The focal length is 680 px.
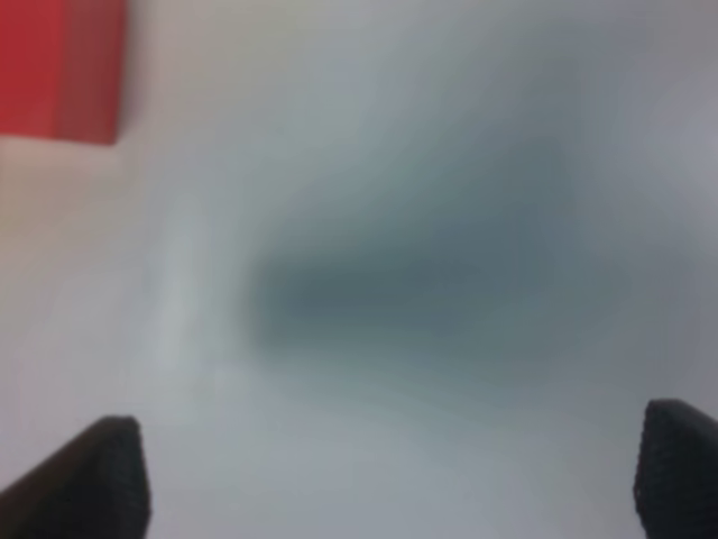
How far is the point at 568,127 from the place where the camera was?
193mm

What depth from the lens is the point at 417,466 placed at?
0.206 meters

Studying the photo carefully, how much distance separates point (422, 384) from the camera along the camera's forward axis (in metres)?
0.203

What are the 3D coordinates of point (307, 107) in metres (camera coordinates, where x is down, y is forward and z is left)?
(-0.046, 0.193, 0.015)

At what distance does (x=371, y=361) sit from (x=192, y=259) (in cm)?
6.0

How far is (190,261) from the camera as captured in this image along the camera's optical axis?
199mm

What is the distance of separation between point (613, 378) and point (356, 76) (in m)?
0.115

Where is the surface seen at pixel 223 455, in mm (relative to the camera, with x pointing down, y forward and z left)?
(55, 206, 41)

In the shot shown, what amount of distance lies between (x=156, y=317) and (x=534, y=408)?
115 mm

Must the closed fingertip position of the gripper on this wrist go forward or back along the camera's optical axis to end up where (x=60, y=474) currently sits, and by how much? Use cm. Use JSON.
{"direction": "back", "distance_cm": 2.5}

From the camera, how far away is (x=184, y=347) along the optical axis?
202mm

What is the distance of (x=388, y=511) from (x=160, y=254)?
103 millimetres

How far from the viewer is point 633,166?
0.638ft

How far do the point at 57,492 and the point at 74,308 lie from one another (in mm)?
120

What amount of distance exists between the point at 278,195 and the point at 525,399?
94mm

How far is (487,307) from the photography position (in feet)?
0.656

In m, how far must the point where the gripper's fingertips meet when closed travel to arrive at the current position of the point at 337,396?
0.085

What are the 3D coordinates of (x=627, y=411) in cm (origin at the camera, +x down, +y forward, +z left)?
(4.2, 20.4, -7.9)

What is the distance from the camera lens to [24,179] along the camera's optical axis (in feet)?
0.651

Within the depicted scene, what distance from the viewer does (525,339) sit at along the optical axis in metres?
0.201

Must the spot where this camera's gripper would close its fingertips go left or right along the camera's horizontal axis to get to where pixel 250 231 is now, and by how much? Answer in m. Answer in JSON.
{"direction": "left", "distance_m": 0.035}

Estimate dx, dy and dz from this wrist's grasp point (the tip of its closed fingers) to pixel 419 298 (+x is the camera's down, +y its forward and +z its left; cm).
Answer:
(-2.2, 8.0, -1.4)
